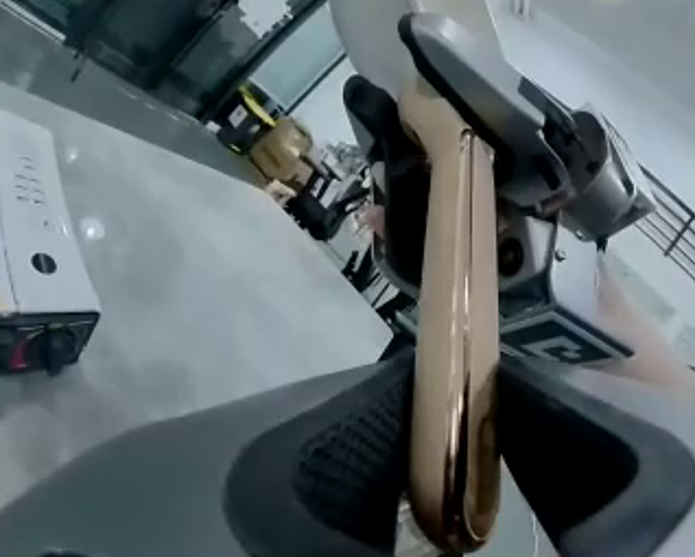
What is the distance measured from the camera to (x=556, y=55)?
11.299ft

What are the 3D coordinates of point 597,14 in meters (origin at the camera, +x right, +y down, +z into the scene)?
(3.329, -3.671, 2.738)

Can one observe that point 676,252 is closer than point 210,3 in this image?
No

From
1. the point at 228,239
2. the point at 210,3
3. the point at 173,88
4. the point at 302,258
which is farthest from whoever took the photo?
the point at 173,88

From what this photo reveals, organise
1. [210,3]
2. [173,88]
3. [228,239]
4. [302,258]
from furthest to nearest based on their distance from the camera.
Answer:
1. [173,88]
2. [210,3]
3. [302,258]
4. [228,239]

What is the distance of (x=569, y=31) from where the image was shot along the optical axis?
3337mm

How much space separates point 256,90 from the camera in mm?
3289

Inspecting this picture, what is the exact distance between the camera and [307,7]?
2732 millimetres

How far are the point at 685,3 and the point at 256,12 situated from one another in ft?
16.171

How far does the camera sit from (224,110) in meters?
3.213

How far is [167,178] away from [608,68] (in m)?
5.530

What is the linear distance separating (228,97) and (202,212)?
10.202ft

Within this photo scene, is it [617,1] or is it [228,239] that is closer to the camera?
[228,239]

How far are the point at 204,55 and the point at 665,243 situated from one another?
5855 millimetres

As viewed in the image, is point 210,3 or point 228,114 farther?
point 228,114

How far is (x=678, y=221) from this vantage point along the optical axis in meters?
2.966

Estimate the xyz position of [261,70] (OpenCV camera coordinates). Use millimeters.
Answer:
(-1016, -2074, 3101)

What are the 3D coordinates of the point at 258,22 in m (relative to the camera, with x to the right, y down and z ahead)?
(-0.998, -2.313, 2.629)

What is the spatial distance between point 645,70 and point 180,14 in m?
5.803

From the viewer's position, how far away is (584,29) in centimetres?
314.1

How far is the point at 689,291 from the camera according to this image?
9.777 ft

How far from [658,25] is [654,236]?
299.1 cm

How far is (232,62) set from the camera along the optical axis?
285.5 centimetres
